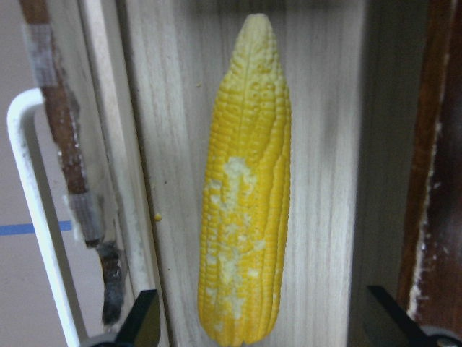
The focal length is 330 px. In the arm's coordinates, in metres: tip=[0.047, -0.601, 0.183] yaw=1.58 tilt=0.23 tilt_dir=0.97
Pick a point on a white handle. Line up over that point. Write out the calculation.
White handle: at (24, 105)
Spot straight below the gripper: (250, 275)
Error right in the image ≈ -0.101 m
Error up in the image ≈ 0.091 m
Image right, in the arm's axes = (cos(yaw), sin(yaw)) = (cos(1.58), sin(1.58)) = (-0.009, 1.000)
Image up, in the arm's axes = (-sin(yaw), cos(yaw)) = (-1.000, -0.009)
Move = error right · image right + error up · image up = -0.101 · (-0.009, 1.000) + 0.091 · (-1.000, -0.009) = (-0.090, -0.102) m
Target = tip + move = (0.047, -0.601) + (-0.090, -0.102) = (-0.043, -0.703) m
Distance to move = √((-0.090)² + (-0.102)²) = 0.136 m
Lined up before the move (within 0.02 m)? 0.136 ≥ 0.02, so no
